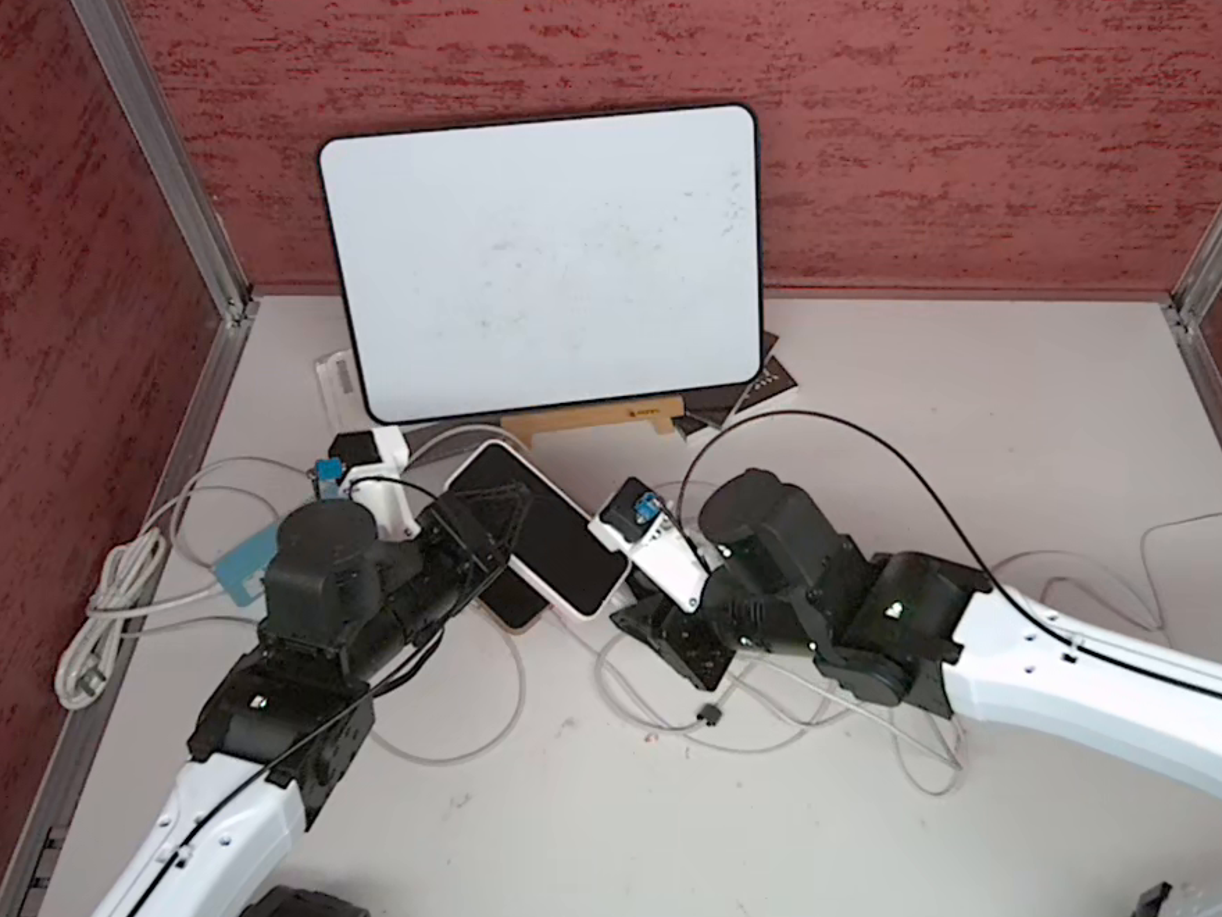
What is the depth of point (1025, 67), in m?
1.028
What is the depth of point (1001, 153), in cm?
111.2
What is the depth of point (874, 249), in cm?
122.0
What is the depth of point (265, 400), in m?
1.132
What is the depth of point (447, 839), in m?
0.844
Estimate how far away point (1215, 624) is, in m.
0.966
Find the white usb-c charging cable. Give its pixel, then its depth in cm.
(518, 662), 93.5 cm
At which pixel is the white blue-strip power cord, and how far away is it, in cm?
(136, 557), 99.9 cm
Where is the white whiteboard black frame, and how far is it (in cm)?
(518, 261), 99.2 cm
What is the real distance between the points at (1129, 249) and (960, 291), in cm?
20.2
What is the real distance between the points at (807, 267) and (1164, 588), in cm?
53.8
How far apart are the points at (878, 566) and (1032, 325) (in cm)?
71.8
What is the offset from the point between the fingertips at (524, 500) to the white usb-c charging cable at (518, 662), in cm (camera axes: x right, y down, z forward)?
-2.8, 16.8, 15.8
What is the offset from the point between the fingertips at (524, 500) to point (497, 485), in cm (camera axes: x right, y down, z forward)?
-1.8, -1.3, -1.4
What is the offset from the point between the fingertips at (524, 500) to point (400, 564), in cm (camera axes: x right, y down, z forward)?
-6.8, 3.1, -10.3
